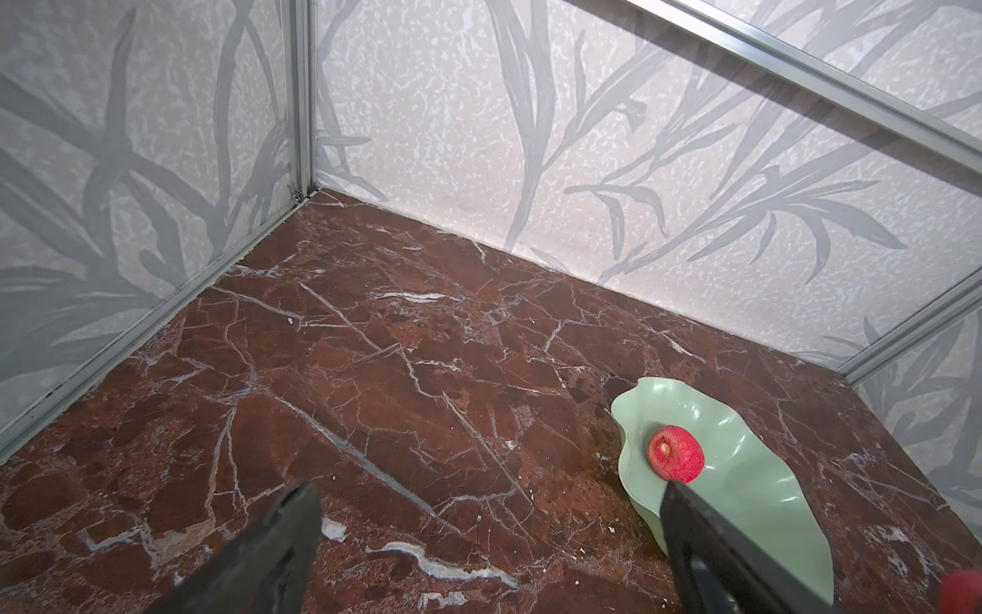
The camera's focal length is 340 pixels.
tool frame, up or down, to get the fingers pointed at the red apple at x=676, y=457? down
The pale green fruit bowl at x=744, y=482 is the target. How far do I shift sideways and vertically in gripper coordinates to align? right: 0.299 m and down: 0.261 m
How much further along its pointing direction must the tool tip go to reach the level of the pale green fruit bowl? about 0.204 m
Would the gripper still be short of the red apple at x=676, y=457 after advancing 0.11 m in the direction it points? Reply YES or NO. YES
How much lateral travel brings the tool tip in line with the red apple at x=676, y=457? right: 0.208 m
